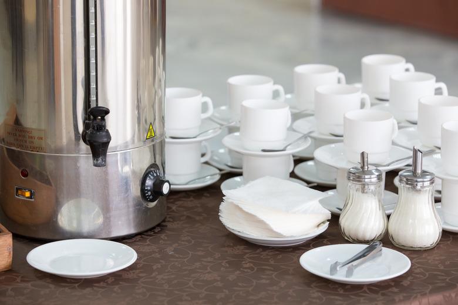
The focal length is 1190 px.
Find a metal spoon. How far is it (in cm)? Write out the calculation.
Location: (204, 131)
Edges: (169, 138), (238, 122)
Span in pixels = √((238 - 169)² + (138 - 122)²) = 71 px
Real span ≈ 11.8 cm
Depth = focal length · real span / span in pixels = 1190 · 11.8 / 71 = 197.8 cm
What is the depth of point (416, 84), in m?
2.027
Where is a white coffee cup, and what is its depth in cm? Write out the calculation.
Location: (411, 93)
Edges: (391, 109), (433, 75)
Span in pixels = √((433 - 391)² + (109 - 75)²) = 54 px
Real span ≈ 9.1 cm
Depth = focal length · real span / span in pixels = 1190 · 9.1 / 54 = 200.5 cm
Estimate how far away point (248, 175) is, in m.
1.913
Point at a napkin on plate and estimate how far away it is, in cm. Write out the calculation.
Location: (273, 208)
Edges: (219, 207), (330, 213)
Span in pixels = √((330 - 219)² + (213 - 207)²) = 111 px
Real span ≈ 15.8 cm
Depth = focal length · real span / span in pixels = 1190 · 15.8 / 111 = 169.4 cm
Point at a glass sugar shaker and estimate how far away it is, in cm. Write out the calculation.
Location: (415, 210)
Edges: (414, 248), (416, 147)
Span in pixels = √((416 - 414)² + (248 - 147)²) = 101 px
Real span ≈ 14.2 cm
Depth = focal length · real span / span in pixels = 1190 · 14.2 / 101 = 167.3 cm
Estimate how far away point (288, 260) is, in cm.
166.7
